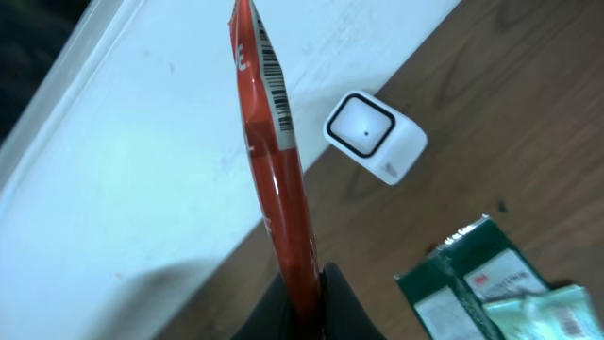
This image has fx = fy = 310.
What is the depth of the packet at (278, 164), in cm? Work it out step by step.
Real size: about 1.1 cm
Endpoints: (252, 170), (298, 161)
Size in the image = sqrt((298 - 252)^2 + (170 - 161)^2) = 47 px
Depth = focal length * real size / size in the image = 310 * 1.1 / 47 = 7.3 cm
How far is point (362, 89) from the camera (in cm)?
52.1
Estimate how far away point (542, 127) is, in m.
0.365
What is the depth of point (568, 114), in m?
0.353
